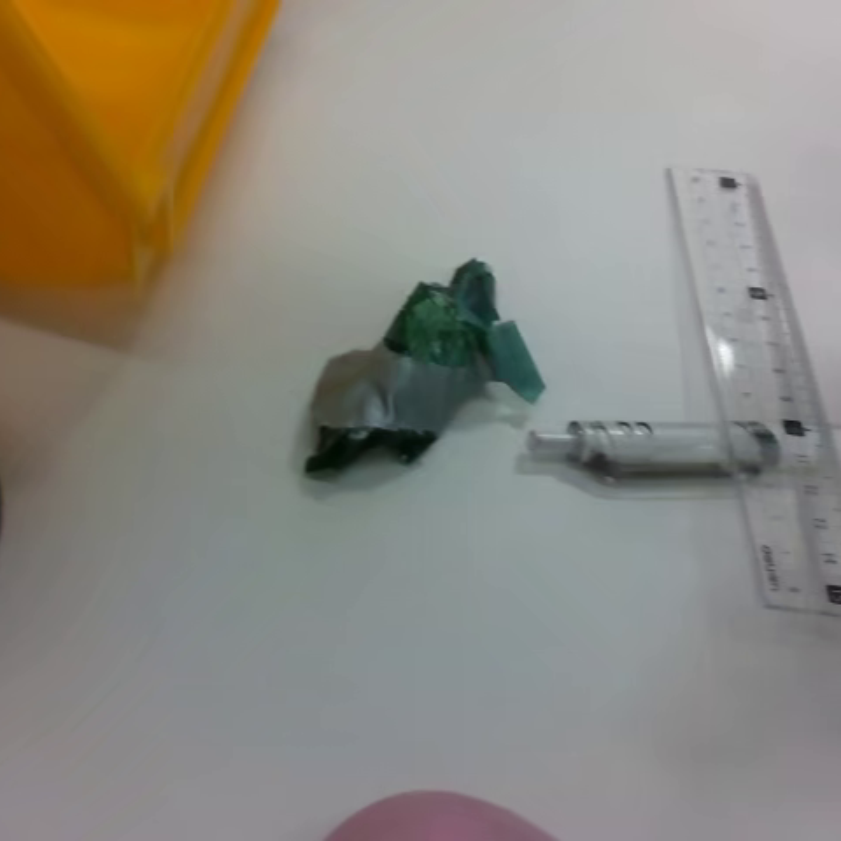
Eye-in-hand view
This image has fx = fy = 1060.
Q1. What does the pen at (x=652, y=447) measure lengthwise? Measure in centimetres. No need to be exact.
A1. 7 centimetres.

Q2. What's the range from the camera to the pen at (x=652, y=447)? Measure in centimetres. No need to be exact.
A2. 28 centimetres.

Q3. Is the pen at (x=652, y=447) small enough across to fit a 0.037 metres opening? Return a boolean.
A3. True

